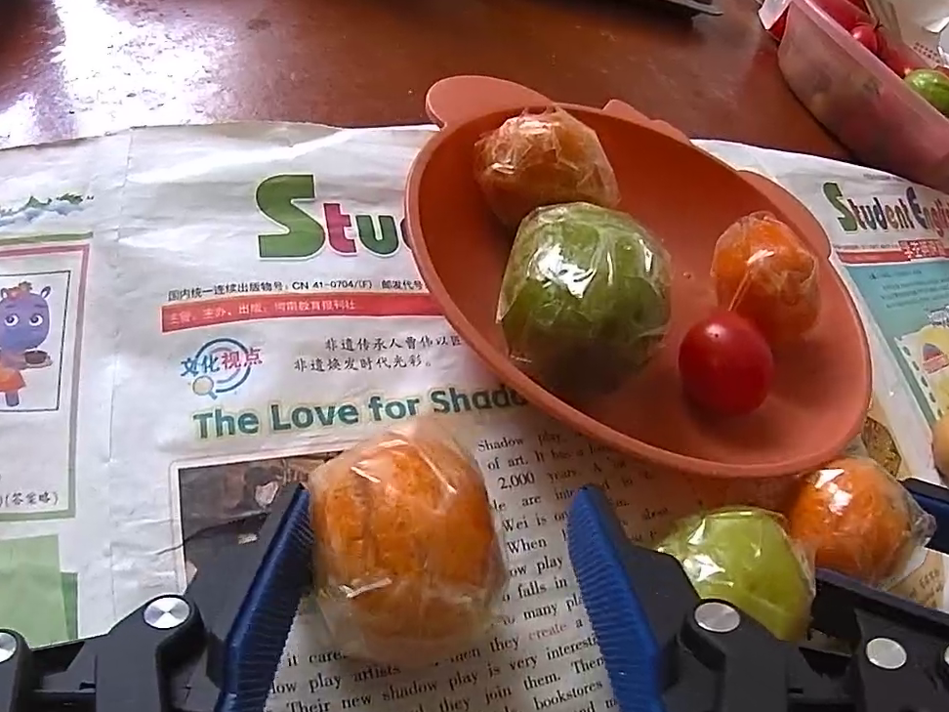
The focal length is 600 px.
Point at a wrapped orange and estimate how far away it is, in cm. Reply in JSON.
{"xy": [409, 543], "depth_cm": 9.2}
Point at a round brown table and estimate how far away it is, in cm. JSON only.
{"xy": [205, 25], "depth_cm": 22.6}
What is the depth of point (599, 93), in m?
0.262
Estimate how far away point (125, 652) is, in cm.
6.5
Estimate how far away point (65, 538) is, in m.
0.109
